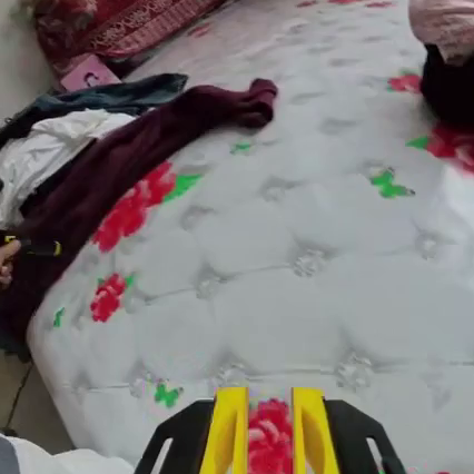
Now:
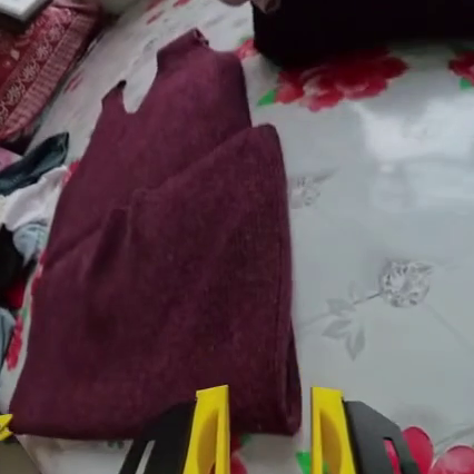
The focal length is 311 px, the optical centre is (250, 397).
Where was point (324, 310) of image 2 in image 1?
[422, 358]
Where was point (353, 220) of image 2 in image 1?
[467, 292]
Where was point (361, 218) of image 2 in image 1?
out of view
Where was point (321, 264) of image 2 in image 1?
[431, 317]
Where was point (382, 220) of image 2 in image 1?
out of view
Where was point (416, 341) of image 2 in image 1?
out of view
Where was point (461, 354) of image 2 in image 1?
out of view
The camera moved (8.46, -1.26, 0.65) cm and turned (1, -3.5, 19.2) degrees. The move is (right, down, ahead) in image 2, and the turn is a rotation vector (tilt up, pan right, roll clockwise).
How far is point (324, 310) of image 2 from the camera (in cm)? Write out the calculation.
Same point in image 1: (422, 358)
Lens distortion: too large to triangulate
Estimated depth ~ 22.1 cm
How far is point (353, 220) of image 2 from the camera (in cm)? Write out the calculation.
Same point in image 1: (467, 292)
Lens distortion: too large to triangulate
Estimated depth ~ 21.1 cm
